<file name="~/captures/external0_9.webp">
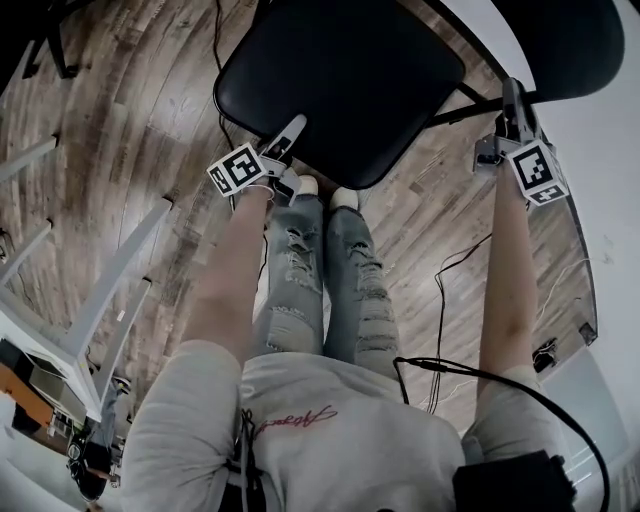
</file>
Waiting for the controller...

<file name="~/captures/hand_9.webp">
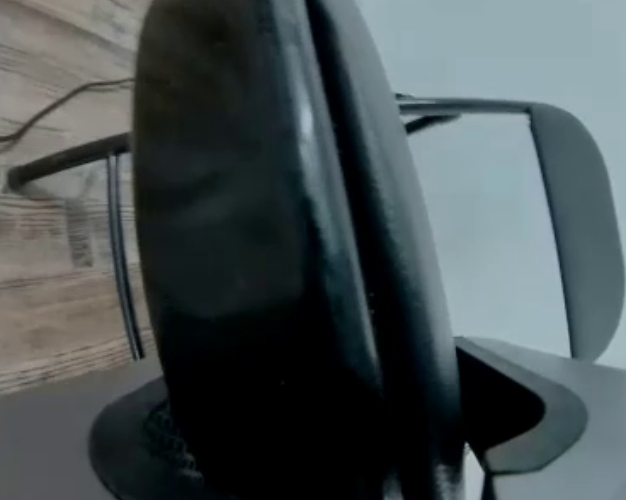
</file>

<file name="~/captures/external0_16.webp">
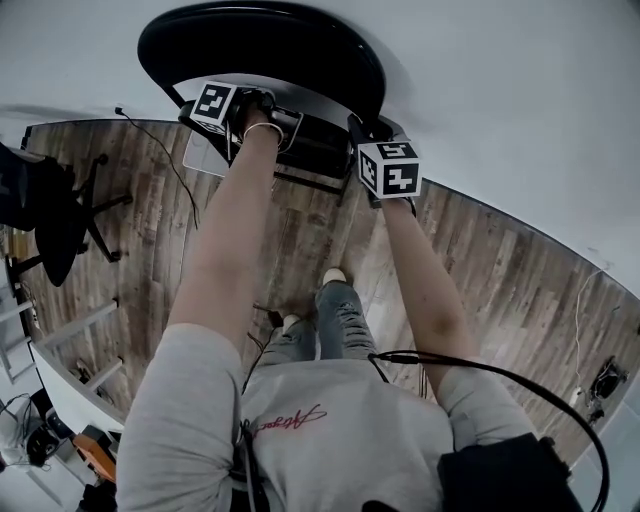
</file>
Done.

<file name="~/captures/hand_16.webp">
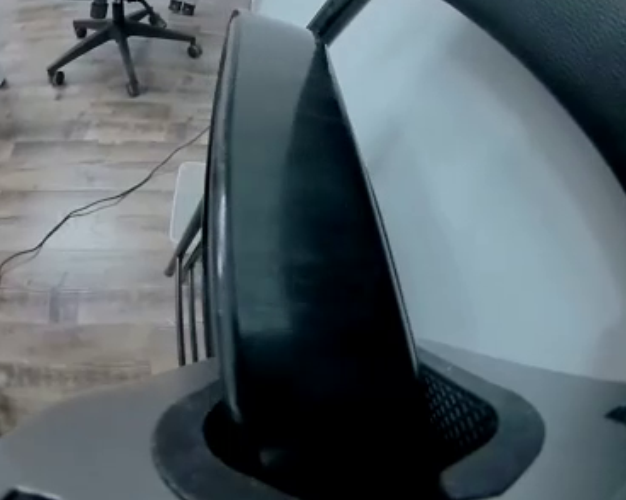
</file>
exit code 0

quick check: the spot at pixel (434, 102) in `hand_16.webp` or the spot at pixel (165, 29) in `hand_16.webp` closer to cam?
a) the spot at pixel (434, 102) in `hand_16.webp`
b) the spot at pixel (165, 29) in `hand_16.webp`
a)
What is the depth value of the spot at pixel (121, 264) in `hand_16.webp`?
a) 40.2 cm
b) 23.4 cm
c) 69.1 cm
c)
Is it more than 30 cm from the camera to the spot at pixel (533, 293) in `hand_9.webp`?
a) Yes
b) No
a)
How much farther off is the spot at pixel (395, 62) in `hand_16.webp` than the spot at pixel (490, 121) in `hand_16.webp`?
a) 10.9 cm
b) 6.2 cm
b)
